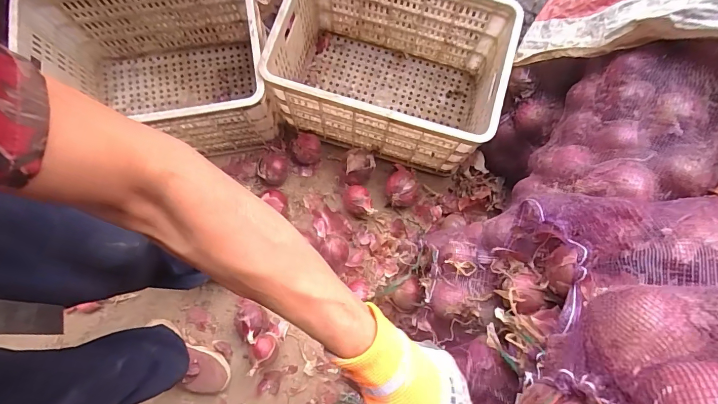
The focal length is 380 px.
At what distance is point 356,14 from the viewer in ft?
3.437

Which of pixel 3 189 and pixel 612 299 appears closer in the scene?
pixel 3 189

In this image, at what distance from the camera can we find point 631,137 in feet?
2.056

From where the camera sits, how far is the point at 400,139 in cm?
93.0

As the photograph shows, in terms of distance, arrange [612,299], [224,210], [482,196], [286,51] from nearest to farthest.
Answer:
[224,210] < [612,299] < [286,51] < [482,196]

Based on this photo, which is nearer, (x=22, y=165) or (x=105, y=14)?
(x=22, y=165)

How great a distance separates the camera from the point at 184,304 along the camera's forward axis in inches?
38.60

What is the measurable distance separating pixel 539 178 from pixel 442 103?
1.470 feet

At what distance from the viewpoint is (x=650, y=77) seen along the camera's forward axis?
25.65 inches

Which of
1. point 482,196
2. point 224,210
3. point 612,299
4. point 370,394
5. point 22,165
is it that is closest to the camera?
point 22,165

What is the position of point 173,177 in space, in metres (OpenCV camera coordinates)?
(-0.109, -0.014, 0.224)

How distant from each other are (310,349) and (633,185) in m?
0.771

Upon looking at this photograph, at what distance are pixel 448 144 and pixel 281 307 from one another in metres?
0.697

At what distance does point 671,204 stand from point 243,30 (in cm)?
107.0

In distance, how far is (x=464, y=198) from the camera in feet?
3.318

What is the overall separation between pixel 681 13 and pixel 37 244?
969 millimetres

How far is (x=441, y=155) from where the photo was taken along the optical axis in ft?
3.093

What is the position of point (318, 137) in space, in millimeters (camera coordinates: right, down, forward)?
(-113, -177, 1057)

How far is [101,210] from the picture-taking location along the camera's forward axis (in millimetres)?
227

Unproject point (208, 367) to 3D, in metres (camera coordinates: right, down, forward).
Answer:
(-0.353, 0.390, 0.898)

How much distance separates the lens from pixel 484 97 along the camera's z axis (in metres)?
0.934

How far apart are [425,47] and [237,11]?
1.689 feet

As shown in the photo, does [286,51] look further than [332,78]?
No
